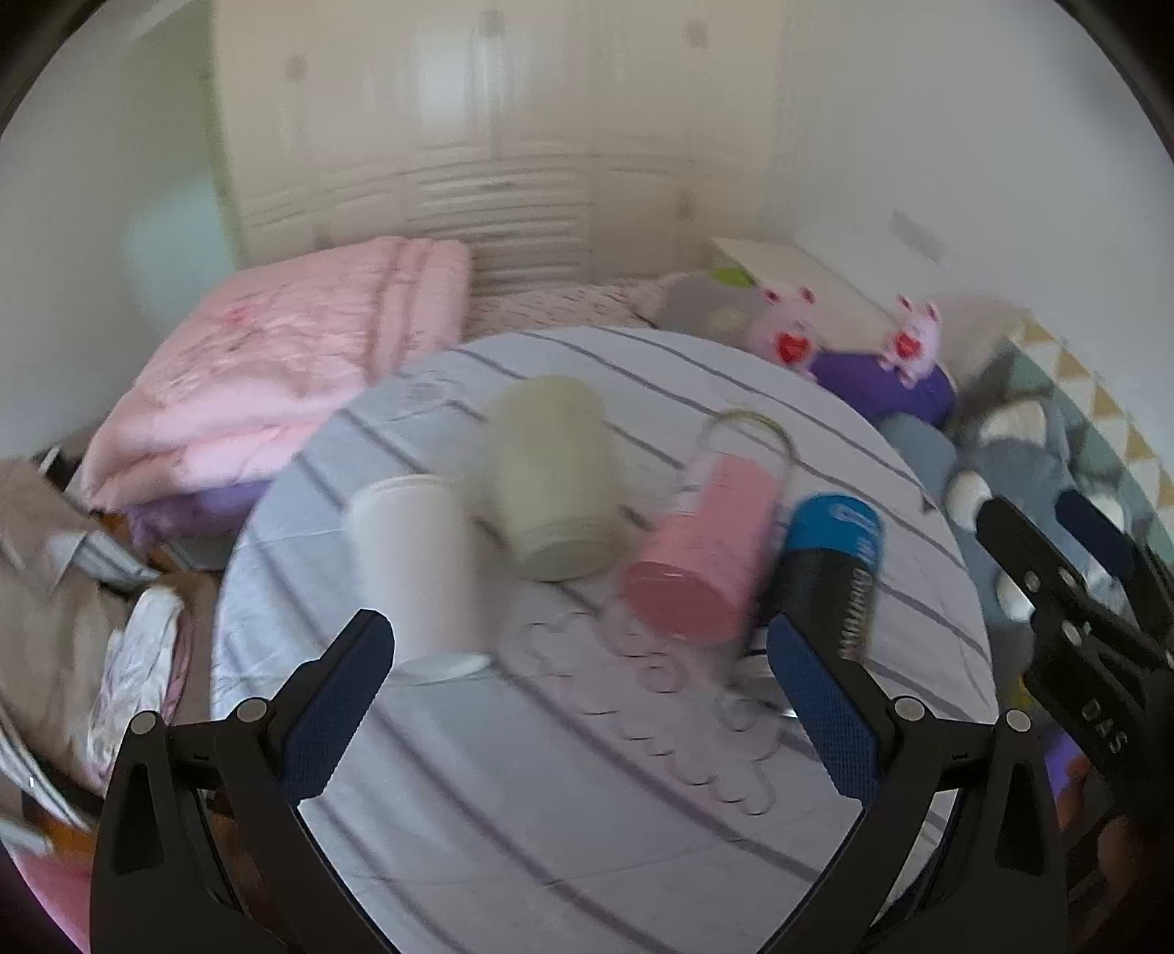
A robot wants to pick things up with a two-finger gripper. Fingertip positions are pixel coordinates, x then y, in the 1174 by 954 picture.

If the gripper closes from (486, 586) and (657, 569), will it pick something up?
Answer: No

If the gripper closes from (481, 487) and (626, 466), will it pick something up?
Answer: Yes

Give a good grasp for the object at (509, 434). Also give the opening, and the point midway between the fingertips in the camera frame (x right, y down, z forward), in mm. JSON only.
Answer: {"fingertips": [[477, 488], [630, 468]], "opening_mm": 90, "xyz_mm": [-13, -3, 260]}

